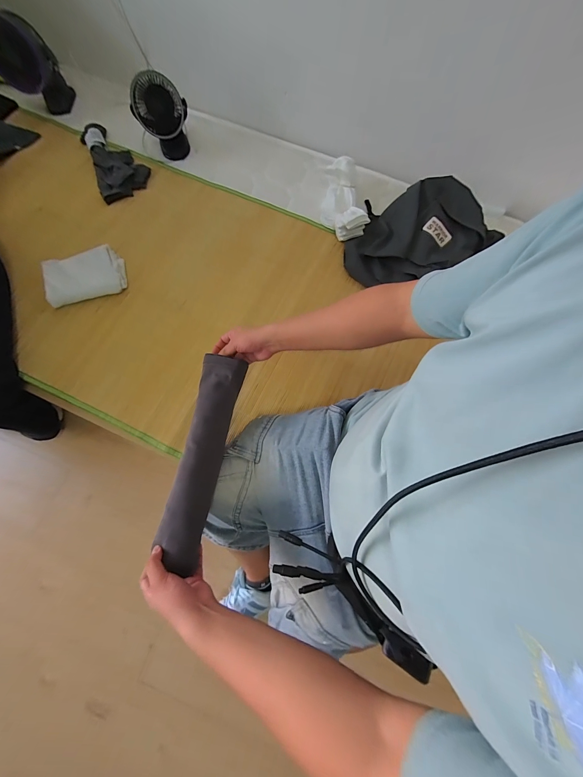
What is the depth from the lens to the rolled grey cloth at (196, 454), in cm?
49.5
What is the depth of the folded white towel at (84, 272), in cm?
72.1
